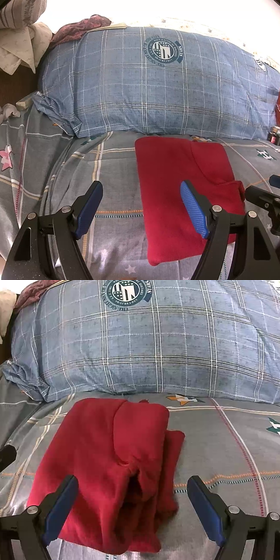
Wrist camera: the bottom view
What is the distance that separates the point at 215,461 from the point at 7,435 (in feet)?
1.656

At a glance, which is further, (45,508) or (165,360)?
(165,360)

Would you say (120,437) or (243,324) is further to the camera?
(243,324)

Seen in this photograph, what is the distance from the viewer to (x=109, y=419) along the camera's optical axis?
21.2 cm

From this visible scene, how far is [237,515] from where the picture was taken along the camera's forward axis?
0.061 meters

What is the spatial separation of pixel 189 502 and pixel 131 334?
369 mm

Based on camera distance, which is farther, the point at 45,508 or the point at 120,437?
the point at 120,437

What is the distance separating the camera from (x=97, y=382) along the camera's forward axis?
1.368ft

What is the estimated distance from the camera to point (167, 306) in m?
0.314

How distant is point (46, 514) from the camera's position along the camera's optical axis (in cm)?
6.1

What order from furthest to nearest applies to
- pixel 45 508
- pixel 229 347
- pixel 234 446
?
pixel 229 347 > pixel 234 446 > pixel 45 508

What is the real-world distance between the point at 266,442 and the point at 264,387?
7.47 inches

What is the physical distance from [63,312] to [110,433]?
415mm

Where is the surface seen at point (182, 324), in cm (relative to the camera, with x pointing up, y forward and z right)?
(22.7, 32.2, 10.3)

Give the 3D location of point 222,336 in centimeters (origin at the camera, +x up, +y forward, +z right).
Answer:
(20.1, 31.1, 20.1)

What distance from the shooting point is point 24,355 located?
1.256 feet

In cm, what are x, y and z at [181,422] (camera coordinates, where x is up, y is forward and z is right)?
(-0.4, 29.5, 7.7)

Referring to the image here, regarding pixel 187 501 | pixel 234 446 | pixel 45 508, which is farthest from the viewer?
pixel 234 446

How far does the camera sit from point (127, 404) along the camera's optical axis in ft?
0.753

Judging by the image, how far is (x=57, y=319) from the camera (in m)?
0.365

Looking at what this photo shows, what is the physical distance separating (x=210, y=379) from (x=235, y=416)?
109 mm

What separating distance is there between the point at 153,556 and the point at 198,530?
5.9cm

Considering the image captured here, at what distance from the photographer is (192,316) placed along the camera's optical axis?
0.310 m
